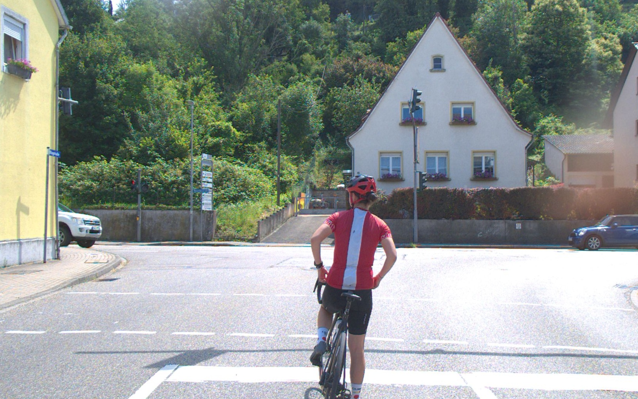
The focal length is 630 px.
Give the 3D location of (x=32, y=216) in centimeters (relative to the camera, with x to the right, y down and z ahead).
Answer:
(-719, 42, 1599)

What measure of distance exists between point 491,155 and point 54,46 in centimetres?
2432

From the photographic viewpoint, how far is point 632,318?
28.3 feet

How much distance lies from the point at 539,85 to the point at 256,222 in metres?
52.3

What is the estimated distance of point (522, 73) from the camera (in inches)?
2758

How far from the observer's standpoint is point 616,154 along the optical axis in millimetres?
42649

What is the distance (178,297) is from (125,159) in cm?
2674

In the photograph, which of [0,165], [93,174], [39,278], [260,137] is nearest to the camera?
[39,278]

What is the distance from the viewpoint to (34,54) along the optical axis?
1607 centimetres

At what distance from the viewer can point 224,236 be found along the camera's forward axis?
3083 centimetres

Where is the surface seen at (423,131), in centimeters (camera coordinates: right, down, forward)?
(584, -363, 3480)

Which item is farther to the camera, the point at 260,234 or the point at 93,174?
the point at 93,174

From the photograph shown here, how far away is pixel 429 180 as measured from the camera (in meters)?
34.7

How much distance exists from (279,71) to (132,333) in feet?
237

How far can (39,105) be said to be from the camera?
16317 millimetres

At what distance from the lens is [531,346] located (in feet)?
22.0

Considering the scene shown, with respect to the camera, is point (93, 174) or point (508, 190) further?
point (93, 174)

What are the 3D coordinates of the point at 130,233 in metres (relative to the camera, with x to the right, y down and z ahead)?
(-9.41, 1.62, 31.54)

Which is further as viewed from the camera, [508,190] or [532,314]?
[508,190]

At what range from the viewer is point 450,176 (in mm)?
34606

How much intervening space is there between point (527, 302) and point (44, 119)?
42.4 feet

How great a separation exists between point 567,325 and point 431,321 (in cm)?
172

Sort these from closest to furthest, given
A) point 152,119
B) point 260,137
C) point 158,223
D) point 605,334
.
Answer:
point 605,334 < point 158,223 < point 152,119 < point 260,137
